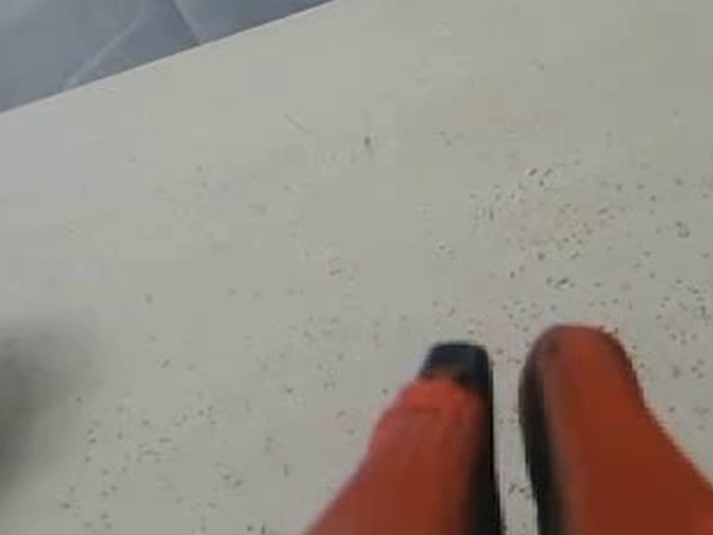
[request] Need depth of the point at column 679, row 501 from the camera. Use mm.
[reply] 85 millimetres
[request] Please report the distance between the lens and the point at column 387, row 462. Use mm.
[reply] 95 millimetres
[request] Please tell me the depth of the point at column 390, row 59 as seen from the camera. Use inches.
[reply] 23.6 inches
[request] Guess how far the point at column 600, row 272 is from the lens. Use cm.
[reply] 41.0 centimetres
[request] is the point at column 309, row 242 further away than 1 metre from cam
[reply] no
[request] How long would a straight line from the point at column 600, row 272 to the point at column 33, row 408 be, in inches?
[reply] 9.0 inches
